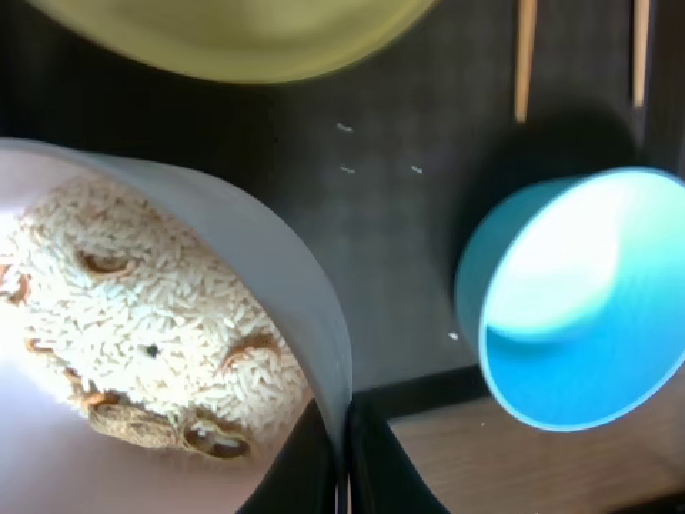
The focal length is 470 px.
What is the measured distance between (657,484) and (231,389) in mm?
338

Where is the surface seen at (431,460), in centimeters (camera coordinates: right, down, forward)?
(5.0, 11.5, 26.2)

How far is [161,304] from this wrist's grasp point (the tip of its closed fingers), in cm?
6.0

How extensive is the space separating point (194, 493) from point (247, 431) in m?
0.023

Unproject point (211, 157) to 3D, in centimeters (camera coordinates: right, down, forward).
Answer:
(-5.2, -4.0, 18.5)

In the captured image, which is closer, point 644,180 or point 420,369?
point 644,180

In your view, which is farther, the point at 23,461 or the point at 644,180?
the point at 644,180

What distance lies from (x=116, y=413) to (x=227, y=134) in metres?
0.108

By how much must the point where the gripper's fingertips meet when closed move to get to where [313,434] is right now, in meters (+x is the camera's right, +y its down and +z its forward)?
(-0.003, -0.005, -0.020)

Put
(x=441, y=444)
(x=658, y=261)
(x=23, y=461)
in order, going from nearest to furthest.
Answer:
(x=23, y=461) → (x=658, y=261) → (x=441, y=444)

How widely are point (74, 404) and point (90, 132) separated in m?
0.099

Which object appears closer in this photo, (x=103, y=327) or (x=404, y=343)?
(x=103, y=327)

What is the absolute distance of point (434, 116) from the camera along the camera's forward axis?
20.3cm

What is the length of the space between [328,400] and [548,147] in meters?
0.191

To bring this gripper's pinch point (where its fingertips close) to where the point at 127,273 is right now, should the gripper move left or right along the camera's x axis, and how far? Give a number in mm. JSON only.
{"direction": "left", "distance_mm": 56}

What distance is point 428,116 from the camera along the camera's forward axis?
203mm

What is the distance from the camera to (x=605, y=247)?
0.792 feet

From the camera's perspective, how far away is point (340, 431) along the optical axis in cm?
7.7

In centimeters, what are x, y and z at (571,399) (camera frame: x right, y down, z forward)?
(11.0, 6.9, 22.4)

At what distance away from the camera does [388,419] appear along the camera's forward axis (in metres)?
0.244

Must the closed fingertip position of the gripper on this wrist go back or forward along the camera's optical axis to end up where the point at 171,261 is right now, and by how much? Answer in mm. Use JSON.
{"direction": "forward", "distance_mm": 27}

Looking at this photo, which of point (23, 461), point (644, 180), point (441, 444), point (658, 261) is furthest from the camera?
point (441, 444)

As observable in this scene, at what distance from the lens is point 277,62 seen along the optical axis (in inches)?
6.78

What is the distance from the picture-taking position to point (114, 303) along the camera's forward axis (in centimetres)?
12.7

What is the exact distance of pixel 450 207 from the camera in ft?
0.716

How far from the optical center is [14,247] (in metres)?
0.119
